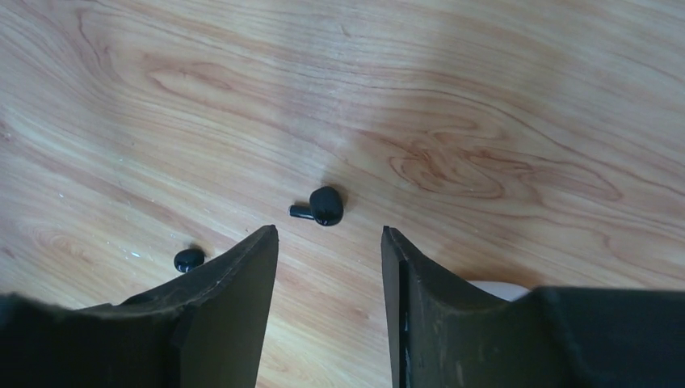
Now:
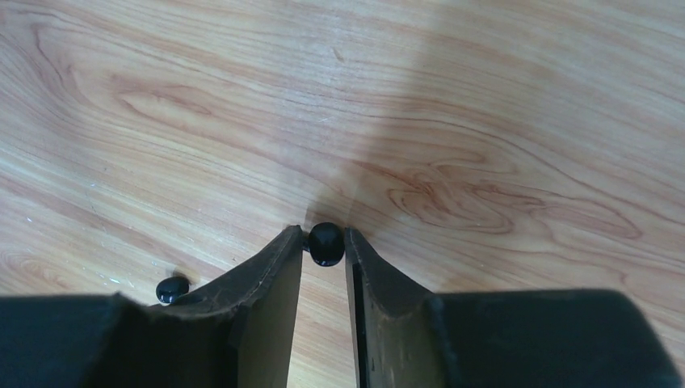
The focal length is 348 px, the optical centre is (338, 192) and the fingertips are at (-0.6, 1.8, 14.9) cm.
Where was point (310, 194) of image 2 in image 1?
[318, 163]
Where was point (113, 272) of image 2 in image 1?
[134, 246]
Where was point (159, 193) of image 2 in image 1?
[180, 166]
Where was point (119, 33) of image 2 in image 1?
[152, 16]
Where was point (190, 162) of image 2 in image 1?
[210, 135]
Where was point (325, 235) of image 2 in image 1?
[325, 201]
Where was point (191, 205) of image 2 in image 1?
[209, 177]
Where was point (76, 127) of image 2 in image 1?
[109, 104]
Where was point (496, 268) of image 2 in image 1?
[488, 233]
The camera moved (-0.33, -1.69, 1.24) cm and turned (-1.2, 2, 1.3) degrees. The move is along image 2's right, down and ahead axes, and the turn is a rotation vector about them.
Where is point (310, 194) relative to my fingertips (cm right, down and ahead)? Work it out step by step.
Match in image 1: (318, 163)
Lens distortion: small
With the camera's turn undone = (318, 163) rotated by (1.2, -2, -1.3) degrees = (305, 156)
Disparity in y = 156 - 194 = -38 px
Pixels from centre = 156 - 192 = -36 px
Depth = (focal length * move down - pixels from centre * move ahead) / disparity = (348 * (-1.69) - (-36) * 1.24) / (-38) = (-588.12 - (-44.64)) / (-38) = -543.48 / (-38) = 14.3 cm
Right of the camera = (x - centre x) * depth / focal length = (310 - 338) * 14.3 / 348 = -1.2 cm
Down from the camera = (y - centre y) * depth / focal length = (194 - 192) * 14.3 / 348 = 0.1 cm
From the fingertips = (right, down, depth) - fingertips = (-1.2, 0.1, 14.3) - (-0.6, 1.8, 14.9) = (-0.6, -1.7, -0.6) cm
Between the fingers? maybe
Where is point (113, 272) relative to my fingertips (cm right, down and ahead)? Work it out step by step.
Match in image 1: (134, 246)
Lens distortion: small
With the camera's turn undone = (134, 246) rotated by (1.2, -2, -1.3) degrees = (119, 244)
Disparity in y = 244 - 272 = -28 px
Pixels from centre = 244 - 192 = 52 px
Depth = (focal length * move down - pixels from centre * move ahead) / disparity = (348 * (-1.69) - 52 * 1.24) / (-28) = (-588.12 - 64.48) / (-28) = -652.6 / (-28) = 23.3 cm
Right of the camera ~ -15.3 cm
Down from the camera ~ 5.5 cm
From the fingertips = (right, down, depth) - fingertips = (-15.3, 5.5, 23.3) - (-0.6, 1.8, 14.9) = (-14.7, 3.7, 8.4) cm
Between the fingers? no
